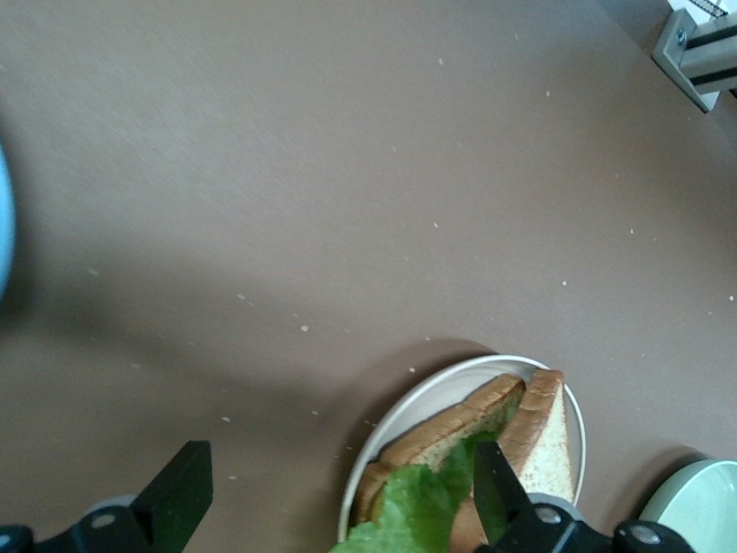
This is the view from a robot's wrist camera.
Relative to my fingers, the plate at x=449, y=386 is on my right.
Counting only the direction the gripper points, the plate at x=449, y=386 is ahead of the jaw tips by 127mm.
